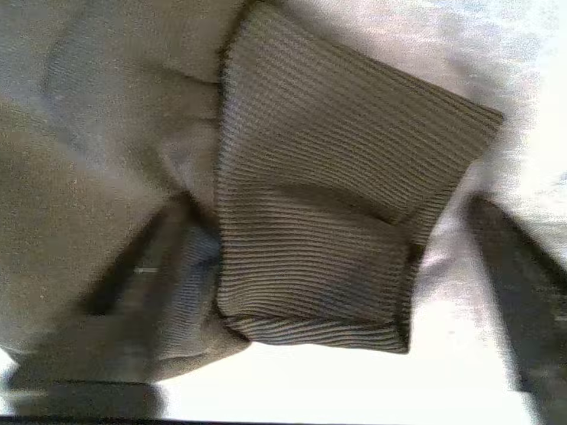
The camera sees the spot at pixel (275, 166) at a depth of 4.0 in.
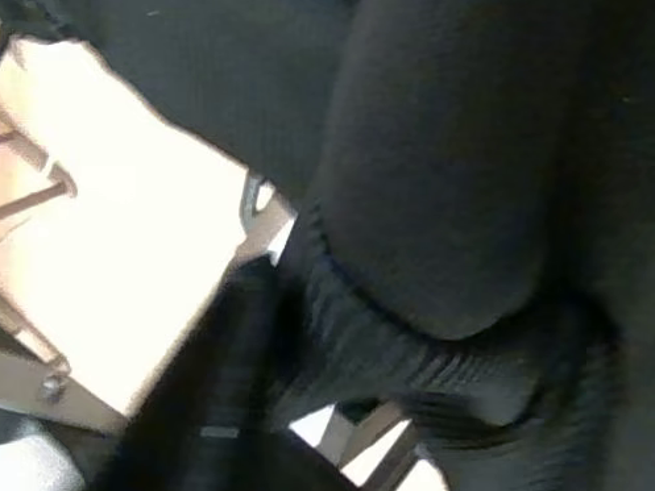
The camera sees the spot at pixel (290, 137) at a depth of 6.5 in.
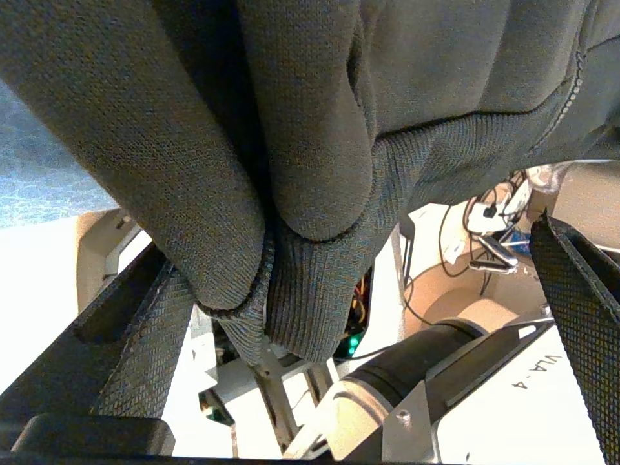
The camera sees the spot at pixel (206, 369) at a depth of 24.8 in.
